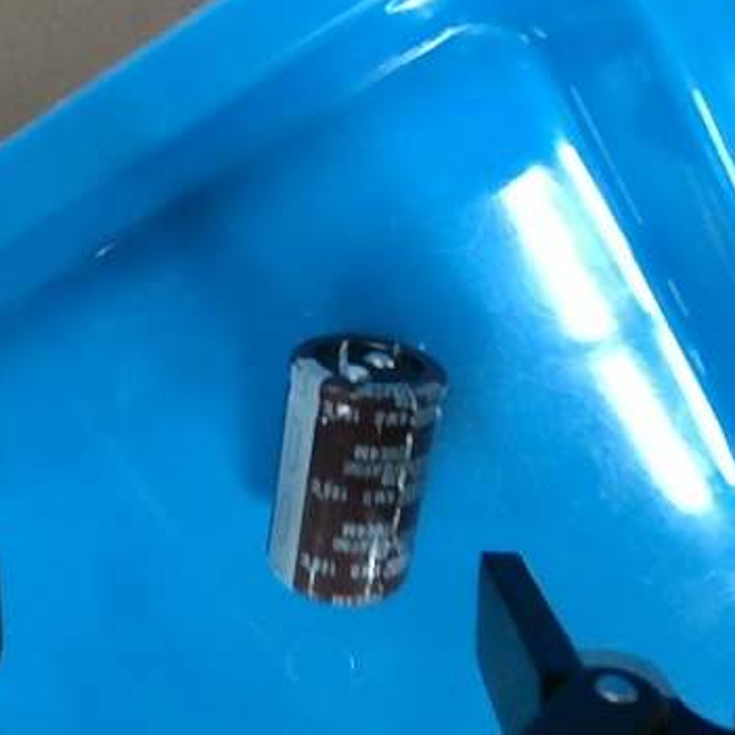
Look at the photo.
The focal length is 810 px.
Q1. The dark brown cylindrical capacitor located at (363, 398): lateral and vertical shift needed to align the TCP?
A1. 1 in to the right; 2 in up

